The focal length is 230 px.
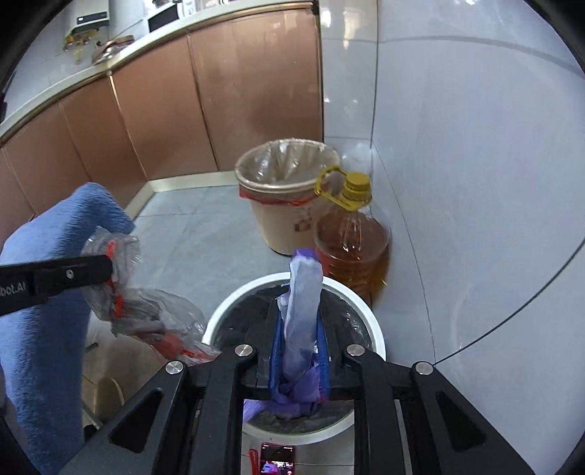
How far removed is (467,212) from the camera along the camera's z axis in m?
0.170

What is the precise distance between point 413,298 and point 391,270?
125mm

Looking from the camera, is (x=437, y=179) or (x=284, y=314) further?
(x=437, y=179)

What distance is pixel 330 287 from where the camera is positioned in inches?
12.83

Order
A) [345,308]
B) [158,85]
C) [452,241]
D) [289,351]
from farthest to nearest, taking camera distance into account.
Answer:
[158,85] > [345,308] > [452,241] > [289,351]

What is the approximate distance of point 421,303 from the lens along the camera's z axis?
27.1 centimetres

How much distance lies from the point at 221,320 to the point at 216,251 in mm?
480

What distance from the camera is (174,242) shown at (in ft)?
2.570

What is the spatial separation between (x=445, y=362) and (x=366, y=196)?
278mm

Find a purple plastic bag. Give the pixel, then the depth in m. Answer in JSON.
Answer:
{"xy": [302, 307], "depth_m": 0.095}

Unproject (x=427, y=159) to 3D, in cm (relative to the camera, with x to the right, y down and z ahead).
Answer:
(17.4, -12.1, 24.9)

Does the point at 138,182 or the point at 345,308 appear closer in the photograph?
the point at 345,308

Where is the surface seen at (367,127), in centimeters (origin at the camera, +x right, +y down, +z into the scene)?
(19.8, -34.7, 55.4)

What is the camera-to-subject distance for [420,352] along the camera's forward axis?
0.822 ft

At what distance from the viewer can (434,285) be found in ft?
0.780

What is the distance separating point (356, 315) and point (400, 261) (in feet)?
0.453

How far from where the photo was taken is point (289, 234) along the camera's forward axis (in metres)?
0.611

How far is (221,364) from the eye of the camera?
6.6cm
